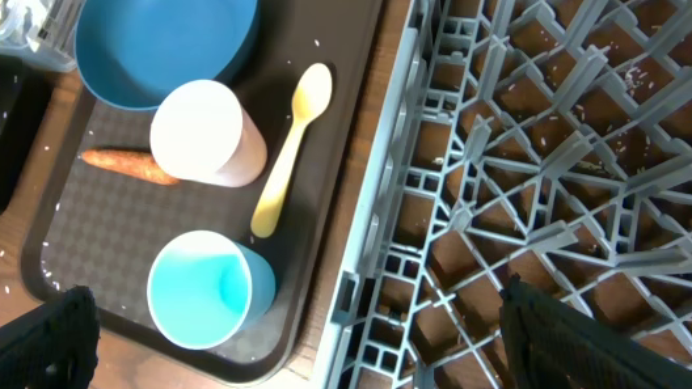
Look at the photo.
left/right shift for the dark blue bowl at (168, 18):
13.6 cm left
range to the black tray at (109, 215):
42.0 cm
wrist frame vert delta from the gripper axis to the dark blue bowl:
2.5 cm up
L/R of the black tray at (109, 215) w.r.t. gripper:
left
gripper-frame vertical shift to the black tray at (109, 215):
14.8 cm down
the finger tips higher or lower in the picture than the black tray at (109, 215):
lower
